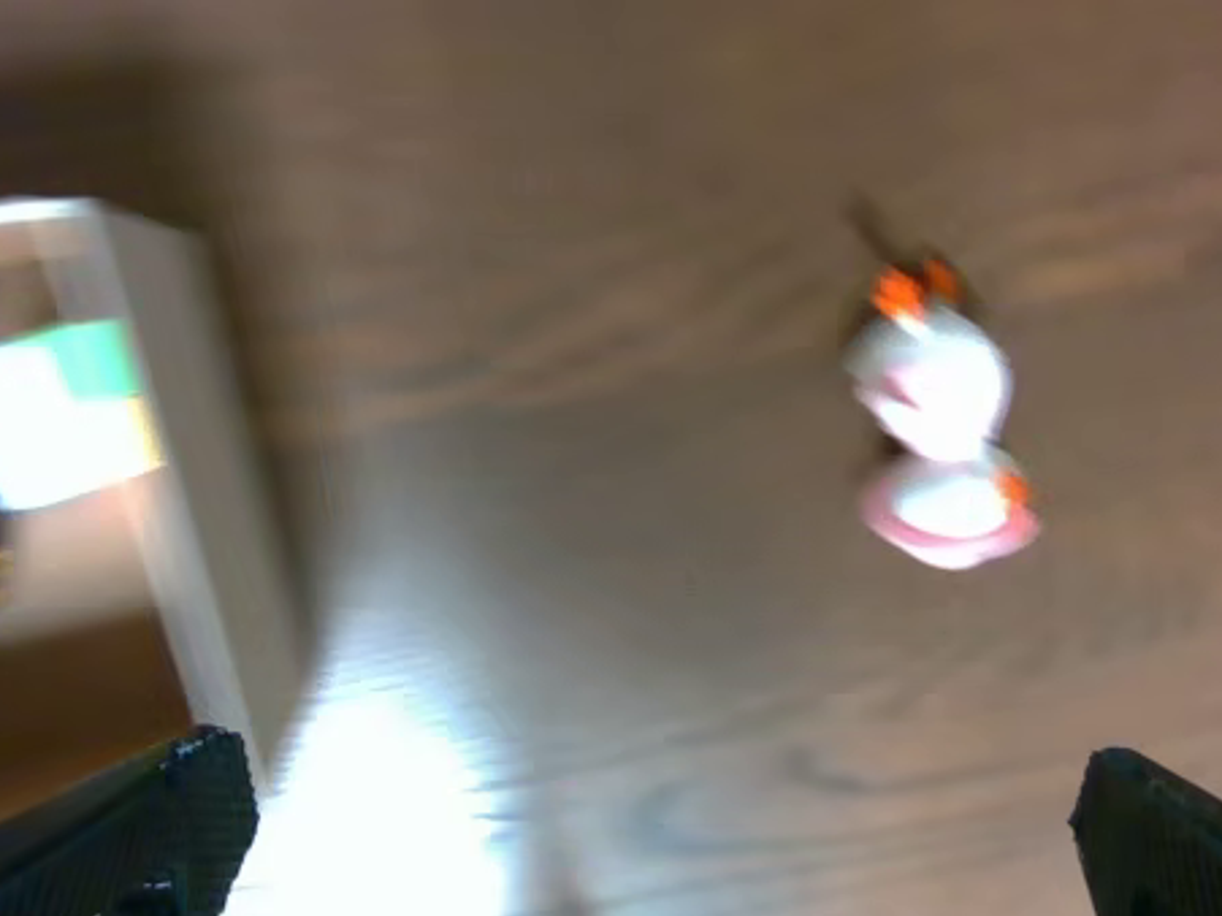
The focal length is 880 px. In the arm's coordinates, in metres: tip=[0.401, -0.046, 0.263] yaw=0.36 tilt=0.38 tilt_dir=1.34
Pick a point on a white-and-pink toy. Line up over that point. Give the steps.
White-and-pink toy: at (944, 502)
Spot straight below the gripper: (512, 491)
Error right in the image ~ 0.170 m
Error up in the image ~ -0.002 m
Image right, in the arm's axes = (cos(yaw), sin(yaw)) = (cos(0.36), sin(0.36)) = (0.936, 0.352)
Image up, in the arm's axes = (-sin(yaw), cos(yaw)) = (-0.352, 0.936)
Move = error right * image right + error up * image up = 0.170 * (0.936, 0.352) + (-0.002) * (-0.352, 0.936) = (0.160, 0.058) m
Goal = tip + move = (0.401, -0.046) + (0.160, 0.058) = (0.561, 0.012) m
Length of the move = sqrt(0.160**2 + 0.058**2) = 0.170 m
Lined up before the move (within 0.02 m)? 0.170 >= 0.02, so no
